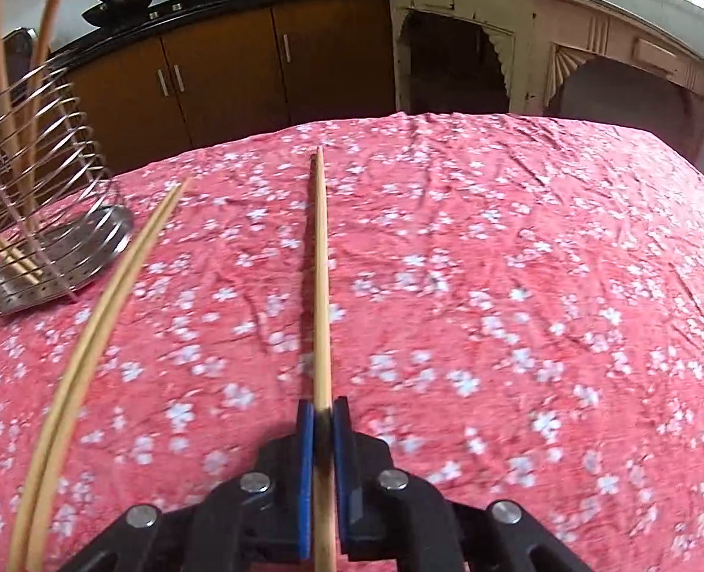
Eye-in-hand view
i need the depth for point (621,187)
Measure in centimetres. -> From the viewpoint of this photo, point (621,187) is 24.1 cm away.
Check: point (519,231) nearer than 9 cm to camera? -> no
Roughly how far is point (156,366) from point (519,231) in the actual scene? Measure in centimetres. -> As the crow flies, point (156,366) to point (519,231) is 20.0 cm.
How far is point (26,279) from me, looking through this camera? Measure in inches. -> The distance from the camera to point (26,279) is 6.6 in.
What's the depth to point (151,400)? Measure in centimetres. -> The z-distance from the camera to point (151,400) is 12.8 cm.
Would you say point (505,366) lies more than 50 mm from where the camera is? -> yes
